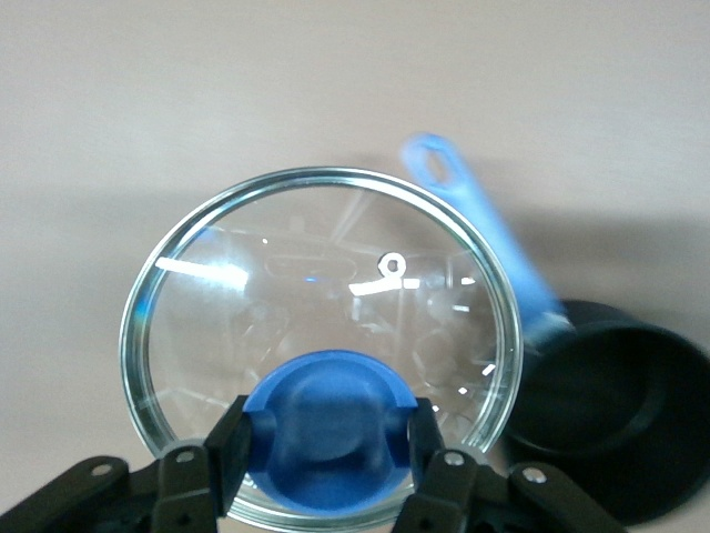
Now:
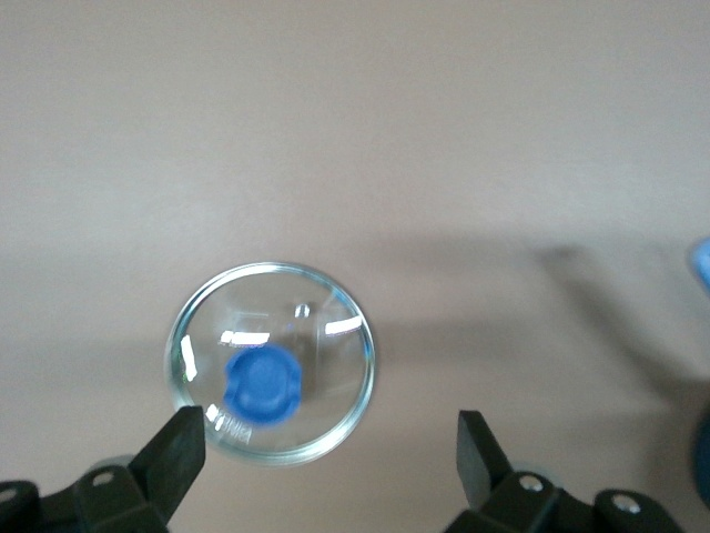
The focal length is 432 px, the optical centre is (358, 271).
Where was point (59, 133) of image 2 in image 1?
out of view
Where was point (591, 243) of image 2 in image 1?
[393, 150]
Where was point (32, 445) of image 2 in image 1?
out of view
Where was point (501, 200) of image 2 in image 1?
[302, 101]
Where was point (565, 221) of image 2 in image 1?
[366, 126]
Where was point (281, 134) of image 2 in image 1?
[100, 28]
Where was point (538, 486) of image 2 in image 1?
on the gripper
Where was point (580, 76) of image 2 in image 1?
out of view
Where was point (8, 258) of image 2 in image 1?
out of view
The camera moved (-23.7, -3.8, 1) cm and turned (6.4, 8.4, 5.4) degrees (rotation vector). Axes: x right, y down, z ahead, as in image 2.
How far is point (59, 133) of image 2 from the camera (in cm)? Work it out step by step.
Same point in image 1: out of view, so can't triangulate
Depth by eye ~ 33.9 cm
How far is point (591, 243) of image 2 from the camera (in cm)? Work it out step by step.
Same point in image 1: (393, 150)
Lens distortion: small
Without the rotation = (393, 150) rotated by (-6.4, -8.4, -5.4) degrees = (320, 201)
Disparity in x = 320 - 591 = -271 px
Pixels from centre = 320 - 358 = -38 px
Depth = (focal length * move right - pixels from centre * move ahead) / disparity = (432 * (-23.7) - (-38) * 1) / (-271) = (-10238.4 - (-38)) / (-271) = -10200.4 / (-271) = 37.6 cm
